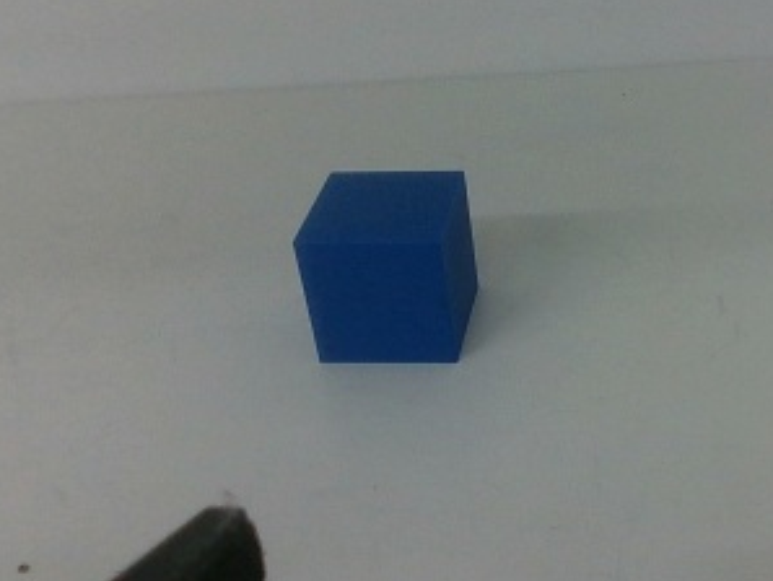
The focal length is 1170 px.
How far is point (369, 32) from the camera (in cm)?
61.3
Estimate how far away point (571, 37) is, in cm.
61.6
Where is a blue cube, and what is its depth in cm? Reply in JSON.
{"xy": [382, 245], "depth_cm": 38.3}
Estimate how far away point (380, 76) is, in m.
0.63
